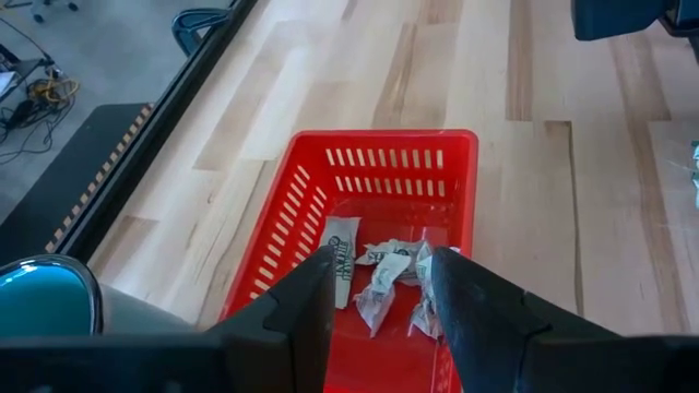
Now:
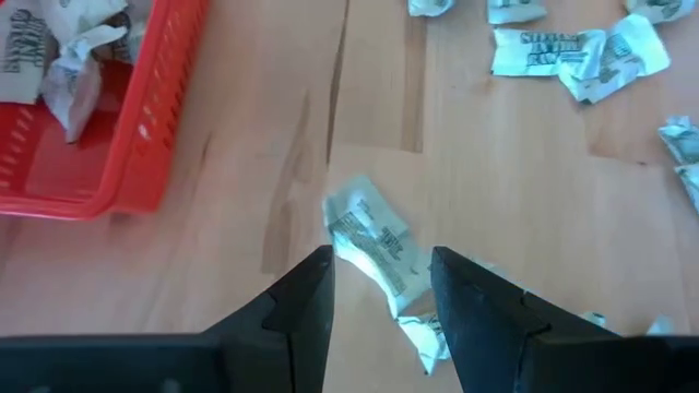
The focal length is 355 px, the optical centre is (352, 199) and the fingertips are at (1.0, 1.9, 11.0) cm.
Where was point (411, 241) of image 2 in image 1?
out of view
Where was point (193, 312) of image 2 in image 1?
out of view
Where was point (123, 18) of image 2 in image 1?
[407, 250]
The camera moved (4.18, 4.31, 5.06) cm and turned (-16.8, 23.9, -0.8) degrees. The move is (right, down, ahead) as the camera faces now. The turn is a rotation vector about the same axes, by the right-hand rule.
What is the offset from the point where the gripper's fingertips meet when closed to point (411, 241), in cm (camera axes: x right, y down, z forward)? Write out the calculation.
In image 1: out of view, so can't triangulate
Depth by eye ≈ 15.7 cm
Right of the camera = (x - centre x) · depth / focal length = (411 - 352) · 15.7 / 355 = 2.6 cm
Down from the camera = (y - centre y) · depth / focal length = (241 - 199) · 15.7 / 355 = 1.9 cm
From the fingertips = (right, down, depth) - fingertips = (2.6, 1.9, 15.7) - (1.0, 1.9, 11.0) = (1.6, 0.0, 4.7) cm
If I closed now, would that point be between the fingertips? no
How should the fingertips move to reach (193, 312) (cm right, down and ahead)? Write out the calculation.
In image 1: out of view, so can't triangulate
Depth by eye ≈ 14.0 cm
Right of the camera = (x - centre x) · depth / focal length = (193 - 352) · 14.0 / 355 = -6.3 cm
Down from the camera = (y - centre y) · depth / focal length = (312 - 199) · 14.0 / 355 = 4.5 cm
From the fingertips = (right, down, depth) - fingertips = (-6.3, 4.5, 14.0) - (1.0, 1.9, 11.0) = (-7.3, 2.6, 3.0) cm
If I closed now, would that point be between the fingertips? no
